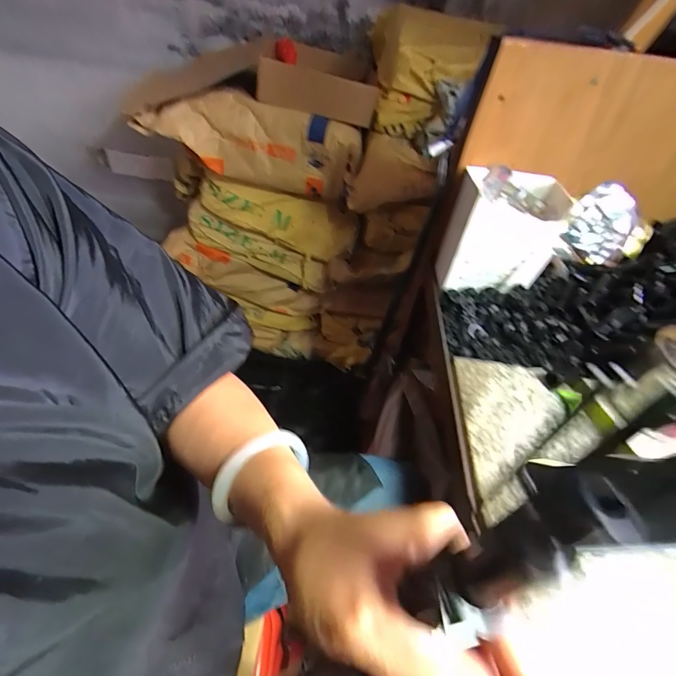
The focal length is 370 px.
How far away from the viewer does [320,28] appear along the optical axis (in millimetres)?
1157

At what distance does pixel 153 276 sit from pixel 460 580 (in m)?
0.260

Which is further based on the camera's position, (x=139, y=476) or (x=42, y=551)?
(x=139, y=476)

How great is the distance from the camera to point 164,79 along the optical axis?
1298mm

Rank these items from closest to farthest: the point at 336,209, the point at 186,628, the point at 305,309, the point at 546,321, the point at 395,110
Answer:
1. the point at 186,628
2. the point at 546,321
3. the point at 395,110
4. the point at 336,209
5. the point at 305,309

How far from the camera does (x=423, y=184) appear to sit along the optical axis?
36.68 inches

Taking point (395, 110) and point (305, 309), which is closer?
point (395, 110)

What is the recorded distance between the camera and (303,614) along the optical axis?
0.147 metres

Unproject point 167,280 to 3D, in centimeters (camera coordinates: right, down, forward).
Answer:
(-12.9, -4.3, 27.9)

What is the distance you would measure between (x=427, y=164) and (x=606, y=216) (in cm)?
46.9

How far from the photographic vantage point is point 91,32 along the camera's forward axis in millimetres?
1237

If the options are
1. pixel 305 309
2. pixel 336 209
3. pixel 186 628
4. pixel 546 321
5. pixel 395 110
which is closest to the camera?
pixel 186 628

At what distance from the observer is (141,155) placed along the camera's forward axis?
1431 mm

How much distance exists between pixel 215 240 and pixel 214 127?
0.352m

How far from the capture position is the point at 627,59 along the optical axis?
396mm

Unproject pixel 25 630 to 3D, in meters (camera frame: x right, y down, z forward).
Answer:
(-0.128, 0.119, 0.150)

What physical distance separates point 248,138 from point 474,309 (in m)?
0.711

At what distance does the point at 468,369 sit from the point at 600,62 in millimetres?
363

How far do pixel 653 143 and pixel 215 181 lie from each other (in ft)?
3.117

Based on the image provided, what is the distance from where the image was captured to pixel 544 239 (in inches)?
18.75

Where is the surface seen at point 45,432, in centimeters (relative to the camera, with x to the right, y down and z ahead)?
(-13.7, 4.4, 17.3)

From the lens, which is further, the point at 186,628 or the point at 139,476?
the point at 186,628

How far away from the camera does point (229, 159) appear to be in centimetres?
93.7
